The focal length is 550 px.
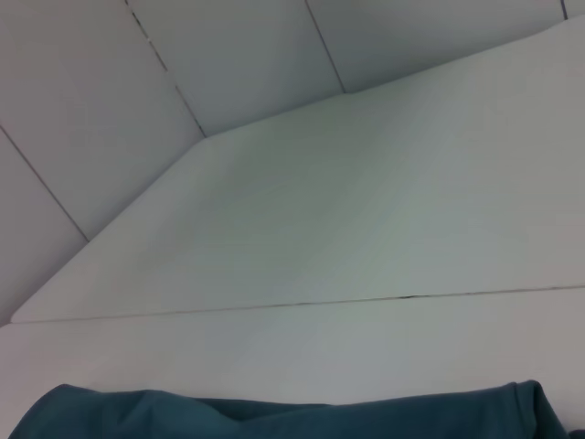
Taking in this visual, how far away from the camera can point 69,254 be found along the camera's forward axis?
1.024 metres

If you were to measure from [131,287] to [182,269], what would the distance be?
0.090 m

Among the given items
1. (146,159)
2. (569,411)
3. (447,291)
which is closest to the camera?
(569,411)

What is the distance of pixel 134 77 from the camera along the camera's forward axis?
114.7cm

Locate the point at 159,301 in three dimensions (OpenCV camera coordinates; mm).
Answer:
(-171, 98, 686)

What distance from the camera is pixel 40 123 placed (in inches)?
39.04

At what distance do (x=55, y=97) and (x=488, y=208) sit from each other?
820 mm

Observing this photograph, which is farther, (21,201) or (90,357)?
(21,201)

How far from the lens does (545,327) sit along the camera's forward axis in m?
0.372

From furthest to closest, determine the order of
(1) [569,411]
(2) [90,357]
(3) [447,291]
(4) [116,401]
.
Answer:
(2) [90,357]
(4) [116,401]
(3) [447,291]
(1) [569,411]

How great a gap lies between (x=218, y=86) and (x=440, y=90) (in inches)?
20.24

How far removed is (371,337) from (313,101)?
2.395 ft

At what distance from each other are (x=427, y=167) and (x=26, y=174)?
70.0cm

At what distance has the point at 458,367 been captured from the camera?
0.377m

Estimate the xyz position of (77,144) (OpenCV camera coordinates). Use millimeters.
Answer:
(-412, -144, 1044)

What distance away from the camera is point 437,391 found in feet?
1.207

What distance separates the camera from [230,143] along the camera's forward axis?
1.136 meters

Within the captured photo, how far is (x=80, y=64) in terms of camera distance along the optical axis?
3.463 ft

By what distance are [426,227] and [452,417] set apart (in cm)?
26.5

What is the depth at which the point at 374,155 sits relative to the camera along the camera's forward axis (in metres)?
0.747

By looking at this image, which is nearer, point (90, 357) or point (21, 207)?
point (90, 357)

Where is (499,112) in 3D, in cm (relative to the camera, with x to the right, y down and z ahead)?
(24.5, -13.3, 67.8)

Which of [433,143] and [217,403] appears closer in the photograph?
[217,403]
